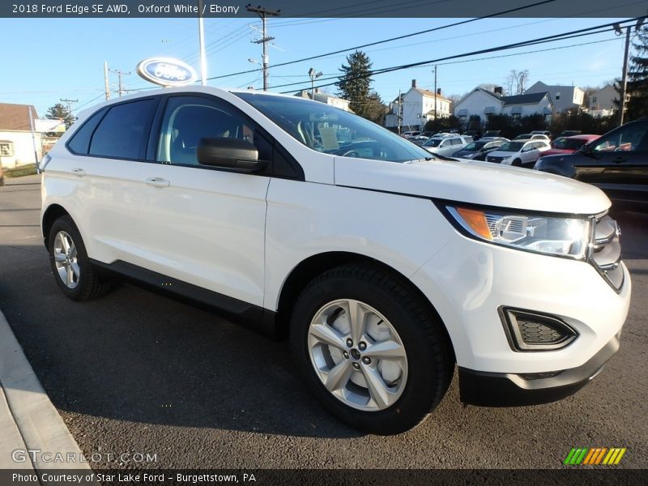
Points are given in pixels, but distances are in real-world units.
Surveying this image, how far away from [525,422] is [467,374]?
78cm

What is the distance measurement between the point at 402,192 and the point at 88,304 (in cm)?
333

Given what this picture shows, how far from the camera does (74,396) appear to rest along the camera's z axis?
2.58 m

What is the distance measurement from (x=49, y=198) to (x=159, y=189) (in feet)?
6.03

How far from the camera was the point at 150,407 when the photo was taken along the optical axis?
247 cm

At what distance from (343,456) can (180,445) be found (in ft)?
2.65

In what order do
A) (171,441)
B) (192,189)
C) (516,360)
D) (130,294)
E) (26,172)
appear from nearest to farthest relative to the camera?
1. (516,360)
2. (171,441)
3. (192,189)
4. (130,294)
5. (26,172)

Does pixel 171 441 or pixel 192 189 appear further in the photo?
pixel 192 189

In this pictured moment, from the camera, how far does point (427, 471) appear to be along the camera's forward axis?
2002 mm

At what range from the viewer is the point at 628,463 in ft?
6.68

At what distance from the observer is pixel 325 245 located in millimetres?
2133

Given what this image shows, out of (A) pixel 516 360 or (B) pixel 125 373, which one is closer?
(A) pixel 516 360

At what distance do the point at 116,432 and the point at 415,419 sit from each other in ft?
5.02

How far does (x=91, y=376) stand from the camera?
281 cm

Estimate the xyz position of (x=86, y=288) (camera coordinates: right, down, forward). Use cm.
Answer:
(-212, 41, 388)

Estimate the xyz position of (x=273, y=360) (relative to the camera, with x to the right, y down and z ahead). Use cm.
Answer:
(-35, 81, 300)

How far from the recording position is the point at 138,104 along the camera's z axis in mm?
3426

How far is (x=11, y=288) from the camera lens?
4527 millimetres

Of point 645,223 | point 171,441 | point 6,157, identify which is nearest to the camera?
point 171,441

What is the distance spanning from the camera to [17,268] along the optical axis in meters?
5.30

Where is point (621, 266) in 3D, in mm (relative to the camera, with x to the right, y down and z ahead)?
(1575, 126, 2307)

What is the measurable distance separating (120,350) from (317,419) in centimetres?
165

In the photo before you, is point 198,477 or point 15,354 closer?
point 198,477
